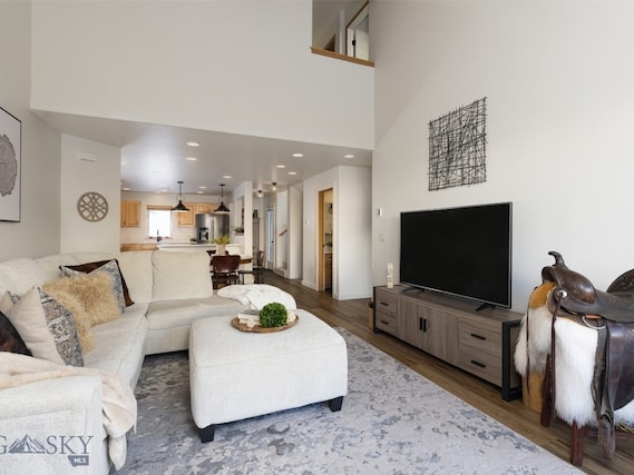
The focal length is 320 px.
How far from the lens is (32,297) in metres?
1.58

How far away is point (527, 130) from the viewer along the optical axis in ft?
8.69

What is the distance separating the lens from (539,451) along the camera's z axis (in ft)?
5.78

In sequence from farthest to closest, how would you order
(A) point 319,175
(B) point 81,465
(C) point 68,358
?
(A) point 319,175, (C) point 68,358, (B) point 81,465

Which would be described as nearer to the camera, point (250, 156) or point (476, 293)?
point (476, 293)

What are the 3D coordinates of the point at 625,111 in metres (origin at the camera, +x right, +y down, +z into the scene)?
(1.96, -0.80, 2.07)

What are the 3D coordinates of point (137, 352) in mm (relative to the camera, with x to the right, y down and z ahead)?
(-1239, 792, 2230)

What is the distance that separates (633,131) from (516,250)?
3.61ft

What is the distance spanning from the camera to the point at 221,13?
3.77 m

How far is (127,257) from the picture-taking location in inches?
139

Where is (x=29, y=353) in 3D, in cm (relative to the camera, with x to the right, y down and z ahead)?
(-129, 52, 144)

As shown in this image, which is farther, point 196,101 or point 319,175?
point 319,175

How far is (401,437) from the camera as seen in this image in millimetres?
1870

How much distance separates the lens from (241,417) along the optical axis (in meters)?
1.87

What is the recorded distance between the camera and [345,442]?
1.83 metres

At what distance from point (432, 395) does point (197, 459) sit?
5.26 ft

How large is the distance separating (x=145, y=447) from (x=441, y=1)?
463cm

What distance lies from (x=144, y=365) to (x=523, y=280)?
131 inches

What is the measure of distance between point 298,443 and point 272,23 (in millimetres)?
4441

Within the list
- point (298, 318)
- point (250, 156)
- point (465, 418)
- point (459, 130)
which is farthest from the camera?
point (250, 156)

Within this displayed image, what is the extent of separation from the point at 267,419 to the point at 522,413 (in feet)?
5.48

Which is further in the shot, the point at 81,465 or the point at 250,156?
the point at 250,156

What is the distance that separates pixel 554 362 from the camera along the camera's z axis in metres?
1.73
